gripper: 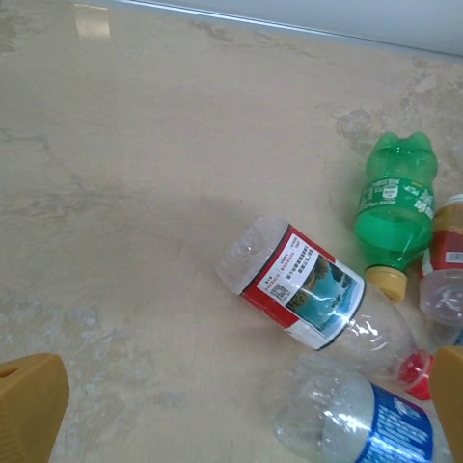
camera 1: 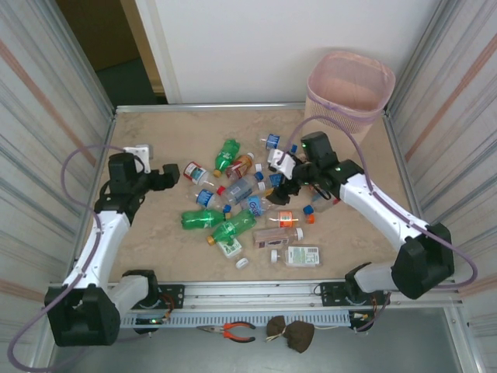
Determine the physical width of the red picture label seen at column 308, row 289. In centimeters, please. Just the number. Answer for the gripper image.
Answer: 6.3
